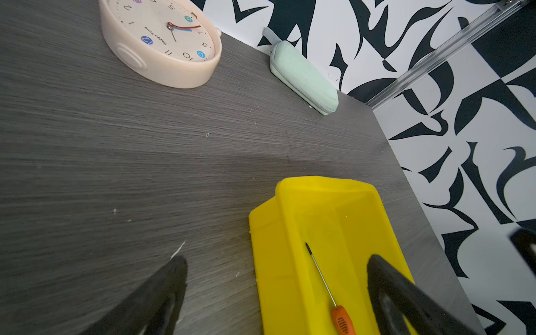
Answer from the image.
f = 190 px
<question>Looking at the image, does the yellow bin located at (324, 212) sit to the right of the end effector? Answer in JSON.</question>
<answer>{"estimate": true}</answer>
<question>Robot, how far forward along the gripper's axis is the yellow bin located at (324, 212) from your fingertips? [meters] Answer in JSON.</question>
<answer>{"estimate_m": 0.154}</answer>
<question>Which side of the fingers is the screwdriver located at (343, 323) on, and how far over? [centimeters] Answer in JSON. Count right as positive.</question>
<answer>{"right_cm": 8.0}</answer>
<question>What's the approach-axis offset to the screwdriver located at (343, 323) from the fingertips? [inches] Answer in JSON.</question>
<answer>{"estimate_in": 1.8}</answer>
